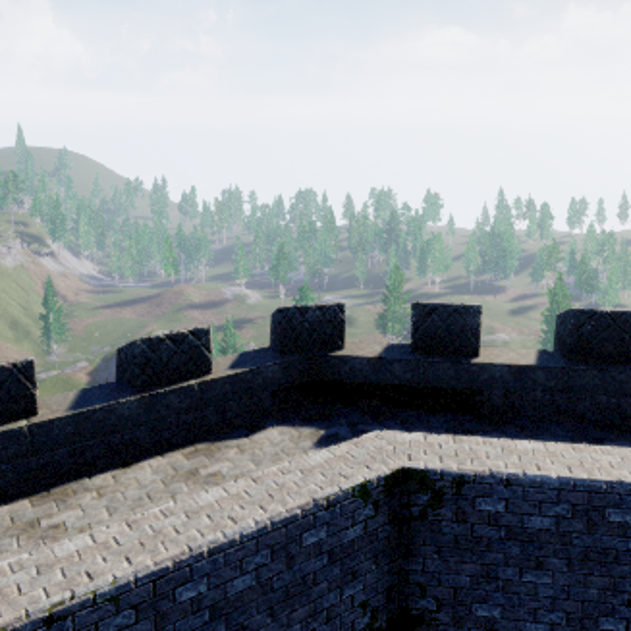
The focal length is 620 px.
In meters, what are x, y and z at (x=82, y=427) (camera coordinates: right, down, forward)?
(-3.60, 1.68, 10.23)

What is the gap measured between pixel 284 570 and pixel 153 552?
160cm

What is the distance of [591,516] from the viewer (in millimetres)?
8046

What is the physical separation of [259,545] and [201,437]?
442 cm

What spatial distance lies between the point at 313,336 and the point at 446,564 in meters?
5.14

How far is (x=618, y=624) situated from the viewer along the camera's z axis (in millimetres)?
8372

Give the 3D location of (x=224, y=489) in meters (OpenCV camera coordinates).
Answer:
(-1.06, 2.05, 7.97)

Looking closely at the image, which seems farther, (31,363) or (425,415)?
(425,415)

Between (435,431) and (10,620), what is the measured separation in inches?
289

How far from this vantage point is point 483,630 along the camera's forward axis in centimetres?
878

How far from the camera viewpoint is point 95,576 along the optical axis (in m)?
6.58

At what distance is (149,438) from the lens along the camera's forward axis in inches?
432

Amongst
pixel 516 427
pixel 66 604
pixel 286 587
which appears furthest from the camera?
pixel 516 427

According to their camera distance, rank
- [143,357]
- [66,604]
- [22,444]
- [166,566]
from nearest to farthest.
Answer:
[66,604] < [166,566] < [22,444] < [143,357]

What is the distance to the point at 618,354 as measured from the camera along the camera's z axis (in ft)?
38.1

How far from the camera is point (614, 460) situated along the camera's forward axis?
8.37 metres

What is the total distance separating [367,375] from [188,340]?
3.58m

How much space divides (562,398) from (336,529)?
19.4 feet

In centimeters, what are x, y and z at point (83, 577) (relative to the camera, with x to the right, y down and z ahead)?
(-221, 248, 656)

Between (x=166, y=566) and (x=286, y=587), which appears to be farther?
(x=286, y=587)

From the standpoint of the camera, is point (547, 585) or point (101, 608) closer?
point (101, 608)

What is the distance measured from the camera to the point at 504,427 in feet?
38.2

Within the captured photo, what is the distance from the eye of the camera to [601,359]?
11709 millimetres
